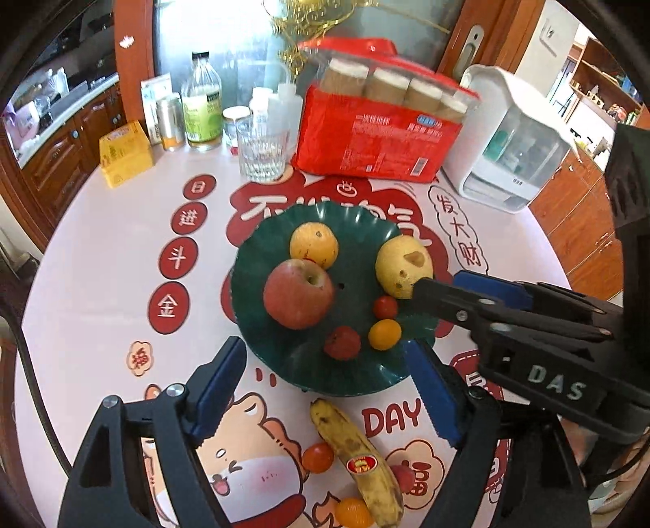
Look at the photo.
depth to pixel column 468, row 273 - 15.2 cm
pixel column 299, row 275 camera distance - 22.1 cm
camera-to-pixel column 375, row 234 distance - 32.1 cm
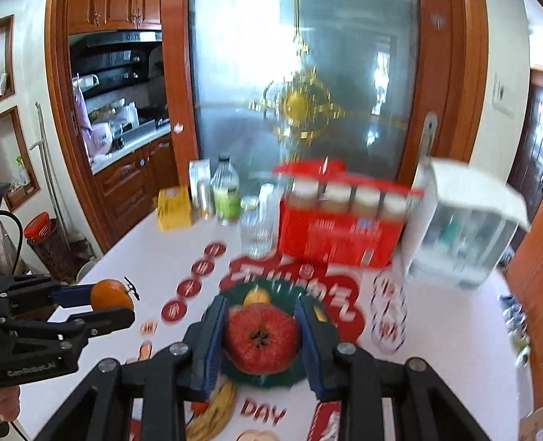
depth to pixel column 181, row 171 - 76.6 cm
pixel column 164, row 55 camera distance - 54.5 cm
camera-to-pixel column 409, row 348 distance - 38.3 cm
